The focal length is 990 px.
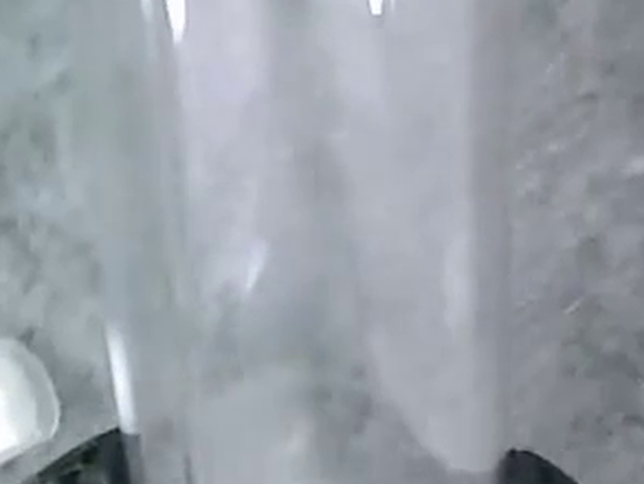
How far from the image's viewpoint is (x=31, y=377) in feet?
0.510

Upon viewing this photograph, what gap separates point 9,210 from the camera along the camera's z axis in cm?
15.0

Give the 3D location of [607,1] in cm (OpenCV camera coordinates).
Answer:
(4.0, -3.4, 14.5)

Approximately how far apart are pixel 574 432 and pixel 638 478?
1.5cm

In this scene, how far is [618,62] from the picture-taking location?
148mm

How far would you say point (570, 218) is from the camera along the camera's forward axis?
15.5 centimetres

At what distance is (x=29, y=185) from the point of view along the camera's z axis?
0.149 m

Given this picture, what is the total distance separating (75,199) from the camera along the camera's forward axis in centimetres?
15.0

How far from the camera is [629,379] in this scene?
16.5 centimetres

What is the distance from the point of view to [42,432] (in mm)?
157

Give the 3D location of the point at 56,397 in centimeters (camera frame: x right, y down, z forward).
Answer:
(-4.4, 2.6, 16.1)

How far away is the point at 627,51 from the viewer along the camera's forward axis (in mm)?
148

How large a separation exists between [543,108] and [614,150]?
0.50 inches

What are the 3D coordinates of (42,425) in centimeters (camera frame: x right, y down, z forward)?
(-4.5, 3.0, 15.7)

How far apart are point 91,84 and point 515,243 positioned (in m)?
0.068
